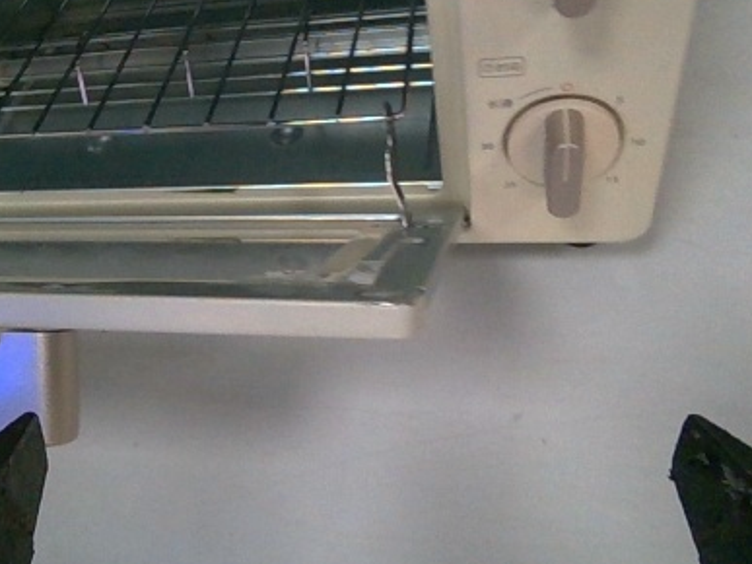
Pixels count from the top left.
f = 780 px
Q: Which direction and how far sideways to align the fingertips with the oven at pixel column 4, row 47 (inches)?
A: Left by 6 in
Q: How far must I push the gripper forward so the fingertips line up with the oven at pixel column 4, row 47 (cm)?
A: 35 cm
